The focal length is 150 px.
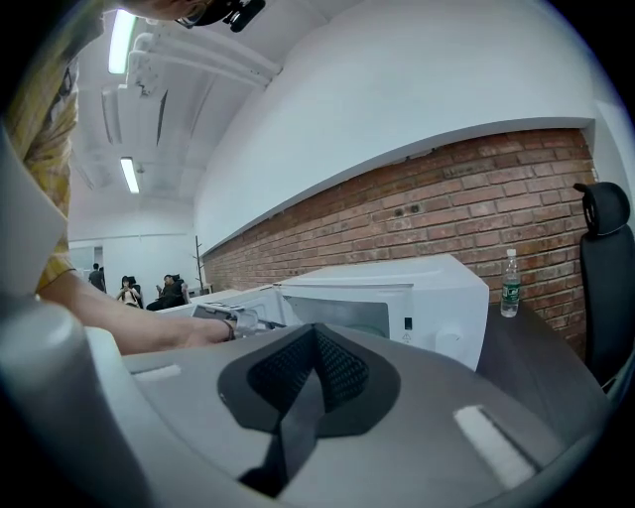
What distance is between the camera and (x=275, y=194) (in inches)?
37.11

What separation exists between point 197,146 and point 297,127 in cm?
232.3

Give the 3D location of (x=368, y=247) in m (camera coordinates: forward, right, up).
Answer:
(0.726, 0.250, 0.016)

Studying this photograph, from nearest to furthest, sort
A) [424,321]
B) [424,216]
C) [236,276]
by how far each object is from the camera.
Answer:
[424,321] → [424,216] → [236,276]

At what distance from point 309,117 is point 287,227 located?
0.747 metres

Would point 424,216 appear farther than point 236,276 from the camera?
No

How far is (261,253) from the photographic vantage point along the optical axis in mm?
1352

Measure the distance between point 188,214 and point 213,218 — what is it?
2.546 metres

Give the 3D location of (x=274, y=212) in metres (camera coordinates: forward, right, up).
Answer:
(1.061, -0.327, 0.280)

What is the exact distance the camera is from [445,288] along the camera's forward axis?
0.494ft

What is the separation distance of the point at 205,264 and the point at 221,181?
7.765 feet

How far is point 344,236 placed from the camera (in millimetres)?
803

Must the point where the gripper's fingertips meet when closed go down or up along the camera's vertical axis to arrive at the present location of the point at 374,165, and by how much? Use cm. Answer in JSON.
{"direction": "up", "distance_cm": 43.9}

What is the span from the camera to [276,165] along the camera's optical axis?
91.9cm

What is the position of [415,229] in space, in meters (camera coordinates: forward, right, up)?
(0.584, 0.421, 0.092)

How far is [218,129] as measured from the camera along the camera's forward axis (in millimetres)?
1612

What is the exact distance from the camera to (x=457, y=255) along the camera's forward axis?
1.577 ft

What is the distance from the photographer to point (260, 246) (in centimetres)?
135.6

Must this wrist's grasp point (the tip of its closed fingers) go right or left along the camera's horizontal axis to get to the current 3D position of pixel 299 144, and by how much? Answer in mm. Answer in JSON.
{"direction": "left", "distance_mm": 110}

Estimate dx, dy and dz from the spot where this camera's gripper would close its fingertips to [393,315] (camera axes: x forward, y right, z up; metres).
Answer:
(0.114, 0.130, -0.053)

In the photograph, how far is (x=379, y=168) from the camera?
0.645 meters

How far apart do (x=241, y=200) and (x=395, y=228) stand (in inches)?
51.19

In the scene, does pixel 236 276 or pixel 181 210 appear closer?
pixel 236 276

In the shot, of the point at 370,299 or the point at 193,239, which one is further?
the point at 193,239

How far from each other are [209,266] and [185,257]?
4.179 ft

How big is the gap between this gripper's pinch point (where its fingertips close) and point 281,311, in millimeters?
326

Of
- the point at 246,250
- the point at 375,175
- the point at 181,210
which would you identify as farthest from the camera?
the point at 181,210
